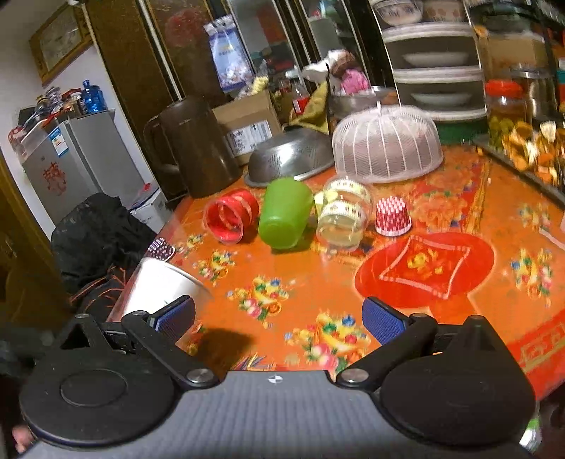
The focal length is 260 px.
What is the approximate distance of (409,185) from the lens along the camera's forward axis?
38.3 cm

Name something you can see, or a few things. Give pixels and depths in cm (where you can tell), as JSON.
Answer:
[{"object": "clear patterned cup", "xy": [344, 215]}, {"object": "red-checked cupcake liner", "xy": [393, 216], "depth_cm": 29.2}, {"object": "green cup", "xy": [284, 214], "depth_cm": 32.5}, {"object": "mesh food cover", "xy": [387, 145]}, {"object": "red clear cup", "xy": [231, 215]}]

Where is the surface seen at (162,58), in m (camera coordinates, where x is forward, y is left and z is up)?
(0.941, 0.541, 0.827)

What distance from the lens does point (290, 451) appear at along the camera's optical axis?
0.035 m

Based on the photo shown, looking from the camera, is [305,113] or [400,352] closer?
[400,352]

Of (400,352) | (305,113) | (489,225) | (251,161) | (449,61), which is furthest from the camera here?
(305,113)

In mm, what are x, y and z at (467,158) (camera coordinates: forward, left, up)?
(388, -358, 146)

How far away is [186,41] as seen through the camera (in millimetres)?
909

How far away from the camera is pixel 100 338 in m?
0.067

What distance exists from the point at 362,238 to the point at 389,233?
0.117 feet

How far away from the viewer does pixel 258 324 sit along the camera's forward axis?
266mm

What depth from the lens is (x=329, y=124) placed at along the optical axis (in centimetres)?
69.0

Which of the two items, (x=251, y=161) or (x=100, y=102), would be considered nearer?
(x=251, y=161)

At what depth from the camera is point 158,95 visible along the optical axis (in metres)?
1.041

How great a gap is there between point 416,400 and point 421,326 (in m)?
0.042

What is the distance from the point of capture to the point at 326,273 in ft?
0.969

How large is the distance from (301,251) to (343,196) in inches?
3.67

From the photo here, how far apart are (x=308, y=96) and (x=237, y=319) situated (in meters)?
0.661
